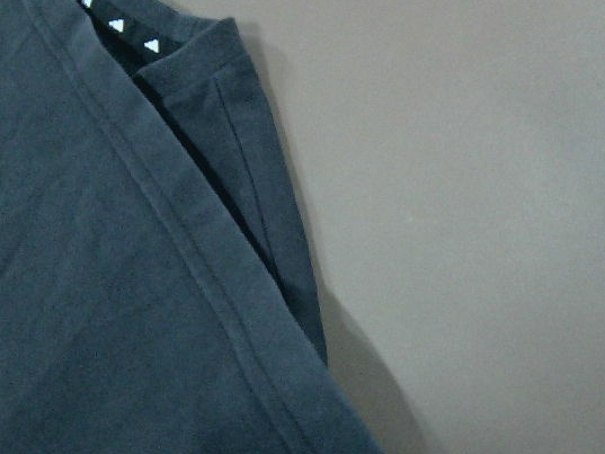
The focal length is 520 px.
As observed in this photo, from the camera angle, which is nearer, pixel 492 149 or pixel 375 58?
pixel 492 149

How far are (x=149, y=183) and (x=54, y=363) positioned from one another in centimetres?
7.0

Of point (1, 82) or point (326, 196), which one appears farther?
point (1, 82)

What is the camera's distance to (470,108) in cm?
17.7

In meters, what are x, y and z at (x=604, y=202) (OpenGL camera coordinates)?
(0.091, 0.007, -0.157)

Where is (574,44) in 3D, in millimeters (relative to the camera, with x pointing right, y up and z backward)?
(91, 61, -175)

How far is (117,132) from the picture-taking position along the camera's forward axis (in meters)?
0.197

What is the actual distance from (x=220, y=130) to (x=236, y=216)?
1.36 inches

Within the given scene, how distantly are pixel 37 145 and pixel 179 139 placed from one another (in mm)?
60

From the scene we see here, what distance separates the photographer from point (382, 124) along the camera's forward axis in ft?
0.601

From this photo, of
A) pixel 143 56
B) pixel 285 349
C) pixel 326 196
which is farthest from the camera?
pixel 143 56

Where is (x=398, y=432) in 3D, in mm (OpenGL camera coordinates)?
(28, -60, -153)

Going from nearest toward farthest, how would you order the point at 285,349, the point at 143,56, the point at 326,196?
the point at 285,349
the point at 326,196
the point at 143,56

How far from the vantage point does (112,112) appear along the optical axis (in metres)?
0.200

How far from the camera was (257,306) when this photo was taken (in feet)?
0.544

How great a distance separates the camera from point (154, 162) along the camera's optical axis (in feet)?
0.625

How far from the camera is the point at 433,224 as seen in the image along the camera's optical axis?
16.8cm

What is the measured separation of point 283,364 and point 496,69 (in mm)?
122

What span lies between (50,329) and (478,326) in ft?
0.470

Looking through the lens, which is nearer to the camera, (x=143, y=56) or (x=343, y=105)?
(x=343, y=105)

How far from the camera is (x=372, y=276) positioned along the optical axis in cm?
16.8

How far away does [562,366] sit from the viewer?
146 mm

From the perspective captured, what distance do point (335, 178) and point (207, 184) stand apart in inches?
1.77
